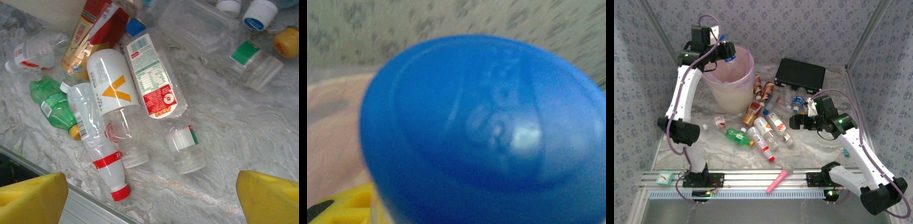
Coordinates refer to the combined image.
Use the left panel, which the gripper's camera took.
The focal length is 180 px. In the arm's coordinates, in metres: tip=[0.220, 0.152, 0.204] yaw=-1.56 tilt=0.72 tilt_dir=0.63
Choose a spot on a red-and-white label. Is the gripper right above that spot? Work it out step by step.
Red-and-white label: at (152, 74)
Where the gripper would land: (211, 150)
Gap right in the image ≈ -0.060 m
Gap up in the image ≈ 0.104 m
Image right, in the arm's axes = (cos(yaw), sin(yaw)) = (cos(-1.56), sin(-1.56)) = (0.011, -1.000)
Image up, in the arm's axes = (-sin(yaw), cos(yaw)) = (1.000, 0.011)
Move = gap right × image right + gap up × image up = -0.060 × (0.011, -1.000) + 0.104 × (1.000, 0.011) = (0.103, 0.061) m
Goal = tip + move = (0.220, 0.152) + (0.103, 0.061) = (0.323, 0.213) m
Length of the move = √(0.103² + 0.061²) = 0.120 m
Lined up (within 0.02 m)? 0.120 ≥ 0.02, so no
